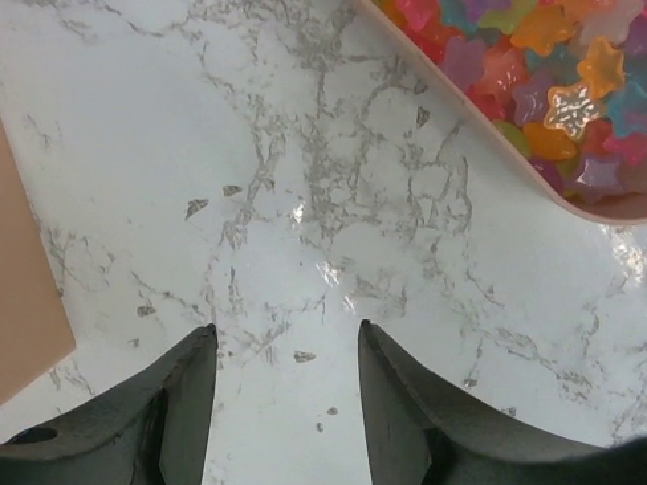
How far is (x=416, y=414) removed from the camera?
84mm

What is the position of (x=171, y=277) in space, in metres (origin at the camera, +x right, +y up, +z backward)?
(-0.077, -0.018, -0.259)

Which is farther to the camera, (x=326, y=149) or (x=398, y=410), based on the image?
(x=326, y=149)

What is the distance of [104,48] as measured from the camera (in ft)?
0.780

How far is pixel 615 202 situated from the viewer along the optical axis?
0.209 meters

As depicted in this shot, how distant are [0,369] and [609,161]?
26.8 centimetres

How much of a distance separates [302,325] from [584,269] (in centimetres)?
13.2

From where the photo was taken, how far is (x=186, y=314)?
0.862 ft

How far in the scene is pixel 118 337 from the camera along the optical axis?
269 mm

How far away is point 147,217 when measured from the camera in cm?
25.4

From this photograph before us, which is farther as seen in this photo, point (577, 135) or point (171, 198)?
point (171, 198)

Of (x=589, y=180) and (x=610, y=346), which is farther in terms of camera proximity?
(x=610, y=346)

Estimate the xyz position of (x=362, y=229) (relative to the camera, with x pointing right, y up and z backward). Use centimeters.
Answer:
(1.8, 0.6, -24.5)

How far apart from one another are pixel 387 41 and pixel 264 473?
22.8 centimetres

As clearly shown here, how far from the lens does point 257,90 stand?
23.6 centimetres

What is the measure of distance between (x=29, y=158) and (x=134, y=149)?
57mm

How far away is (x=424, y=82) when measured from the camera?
0.229 metres

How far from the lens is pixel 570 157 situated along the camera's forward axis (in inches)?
8.35

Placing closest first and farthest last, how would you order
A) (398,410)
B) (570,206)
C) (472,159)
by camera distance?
(398,410)
(570,206)
(472,159)

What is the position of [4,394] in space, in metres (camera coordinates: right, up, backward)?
(-0.141, -0.067, -0.217)

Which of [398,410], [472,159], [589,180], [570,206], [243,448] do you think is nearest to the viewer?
[398,410]

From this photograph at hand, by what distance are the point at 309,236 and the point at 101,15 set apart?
138 mm

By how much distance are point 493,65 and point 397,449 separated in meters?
0.165
